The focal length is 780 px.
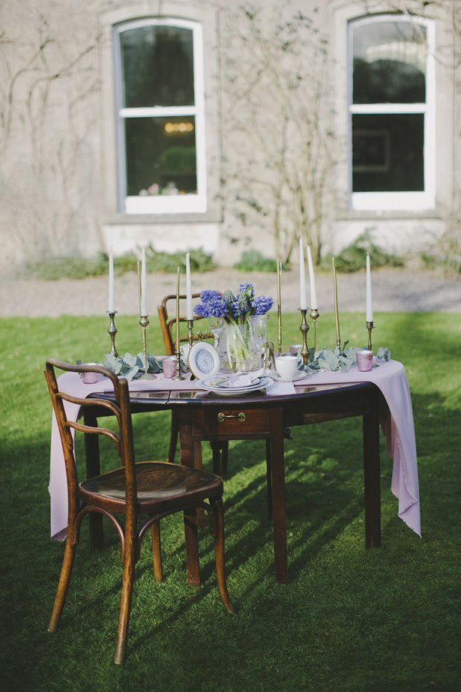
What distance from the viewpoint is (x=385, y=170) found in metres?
10.4

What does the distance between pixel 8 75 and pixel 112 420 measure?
6290mm

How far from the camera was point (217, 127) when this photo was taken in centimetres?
987

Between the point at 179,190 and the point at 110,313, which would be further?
the point at 179,190

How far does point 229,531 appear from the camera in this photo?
3697mm

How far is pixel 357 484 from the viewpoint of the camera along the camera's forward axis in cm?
424

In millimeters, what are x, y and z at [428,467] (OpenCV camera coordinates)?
(1131, 694, 4433)

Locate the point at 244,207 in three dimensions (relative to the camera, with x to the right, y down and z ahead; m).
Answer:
(0.18, -1.78, 9.97)

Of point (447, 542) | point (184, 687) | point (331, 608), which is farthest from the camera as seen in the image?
point (447, 542)

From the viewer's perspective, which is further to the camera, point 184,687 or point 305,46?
point 305,46

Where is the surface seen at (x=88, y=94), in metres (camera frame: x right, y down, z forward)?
(-1.80, -3.19, 9.85)

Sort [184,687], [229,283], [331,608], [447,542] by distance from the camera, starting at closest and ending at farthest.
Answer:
[184,687] < [331,608] < [447,542] < [229,283]

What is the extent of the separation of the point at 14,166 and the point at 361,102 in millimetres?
4620

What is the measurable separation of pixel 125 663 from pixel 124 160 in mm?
8314

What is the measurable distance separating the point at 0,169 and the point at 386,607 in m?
8.54

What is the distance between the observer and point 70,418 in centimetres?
320

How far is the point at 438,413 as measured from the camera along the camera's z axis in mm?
5401

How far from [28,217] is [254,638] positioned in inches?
324

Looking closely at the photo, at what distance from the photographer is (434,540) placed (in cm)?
352

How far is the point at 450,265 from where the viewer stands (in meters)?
9.30

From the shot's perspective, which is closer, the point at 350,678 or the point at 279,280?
the point at 350,678

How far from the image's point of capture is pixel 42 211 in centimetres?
1006

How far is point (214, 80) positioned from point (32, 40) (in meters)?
2.38
